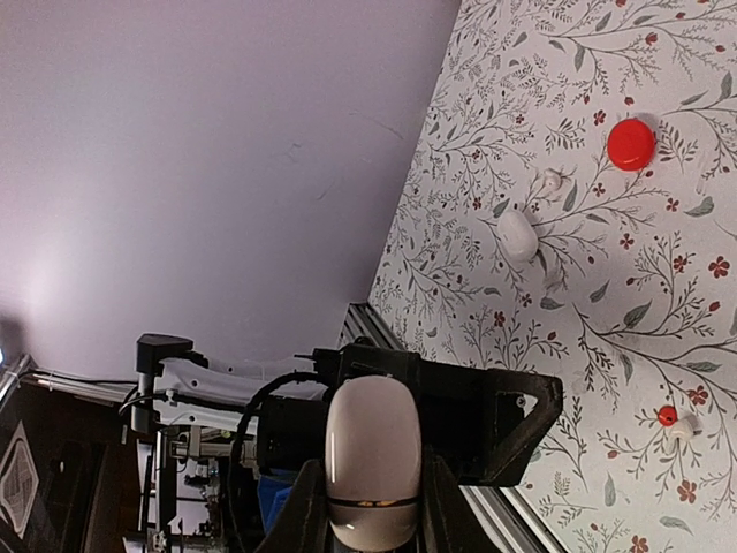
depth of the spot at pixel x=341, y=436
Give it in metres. 0.079 m.
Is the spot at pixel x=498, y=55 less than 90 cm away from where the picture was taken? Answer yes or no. Yes.
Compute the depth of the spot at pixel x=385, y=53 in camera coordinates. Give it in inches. 26.9 in.
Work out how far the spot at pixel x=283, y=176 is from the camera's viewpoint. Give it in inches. 28.0 in.
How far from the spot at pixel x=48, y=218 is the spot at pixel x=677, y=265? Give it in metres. 0.931 m.
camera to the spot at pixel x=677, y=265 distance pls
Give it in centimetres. 24.6 cm.
